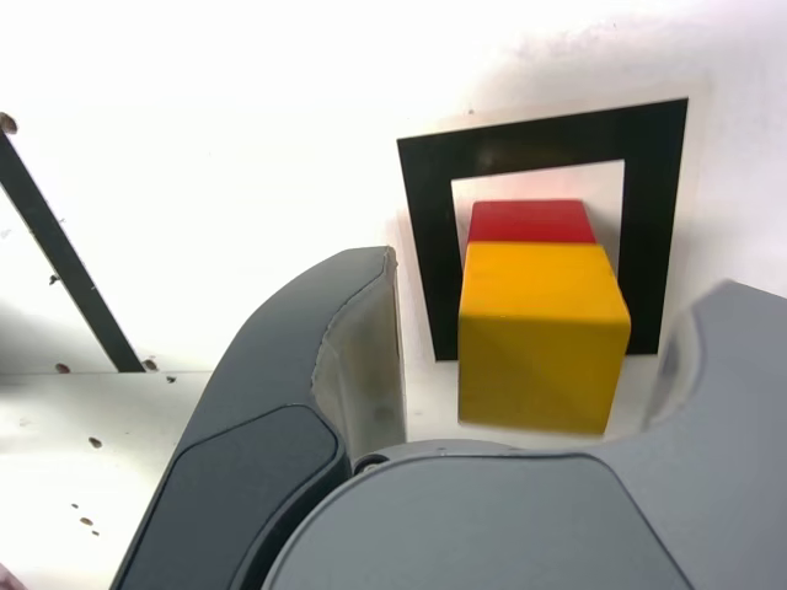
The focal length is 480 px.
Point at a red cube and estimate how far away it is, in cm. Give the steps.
Position in the image: (530, 220)
Opposite edges: (471, 220), (589, 221)
Size in the image = √((589 − 471)² + (221 − 220)²) = 118 px
Actual size ≈ 3.9 cm
Depth = focal length × actual size ÷ size in the image = 480 × 3.9 ÷ 118 = 15.9 cm
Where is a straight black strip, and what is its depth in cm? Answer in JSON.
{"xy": [62, 272], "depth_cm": 24.6}
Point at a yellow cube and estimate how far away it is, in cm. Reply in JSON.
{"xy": [540, 333], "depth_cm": 11.7}
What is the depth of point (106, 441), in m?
0.323
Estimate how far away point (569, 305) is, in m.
0.119
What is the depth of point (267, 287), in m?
0.226
